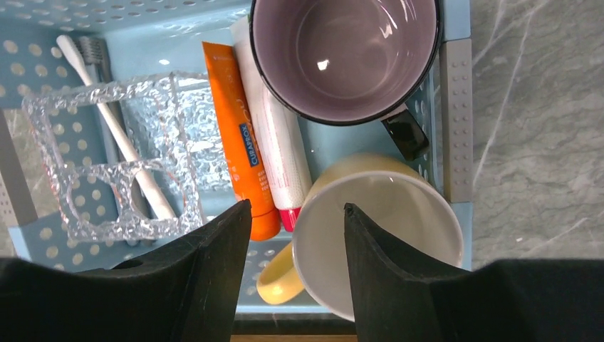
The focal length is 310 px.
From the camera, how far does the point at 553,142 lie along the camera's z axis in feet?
0.718

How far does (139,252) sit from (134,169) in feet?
0.459

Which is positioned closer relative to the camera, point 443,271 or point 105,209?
point 443,271

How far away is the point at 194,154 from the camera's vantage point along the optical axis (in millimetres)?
263

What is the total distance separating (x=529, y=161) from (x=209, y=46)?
0.241 metres

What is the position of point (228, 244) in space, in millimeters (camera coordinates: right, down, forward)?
(-27, 26, 107)

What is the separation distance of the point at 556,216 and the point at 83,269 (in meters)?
0.371

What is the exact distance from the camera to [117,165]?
0.616 feet

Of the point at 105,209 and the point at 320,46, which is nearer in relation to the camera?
the point at 320,46

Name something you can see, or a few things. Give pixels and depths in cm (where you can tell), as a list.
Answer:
- yellow mug (413,221)
- white toothbrush (80,70): 24.0 cm
- dark-rimmed mug (346,64): 22.4 cm

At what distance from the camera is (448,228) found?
0.148m

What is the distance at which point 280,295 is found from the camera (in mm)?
170

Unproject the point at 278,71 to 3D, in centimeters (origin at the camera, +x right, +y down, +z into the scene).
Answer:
(-1.6, -5.3, 16.6)

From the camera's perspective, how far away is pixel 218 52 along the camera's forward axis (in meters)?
0.213

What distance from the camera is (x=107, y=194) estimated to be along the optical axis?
0.274m

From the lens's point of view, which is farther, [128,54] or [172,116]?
[128,54]

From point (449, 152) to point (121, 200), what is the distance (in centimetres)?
19.4

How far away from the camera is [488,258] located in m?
0.246
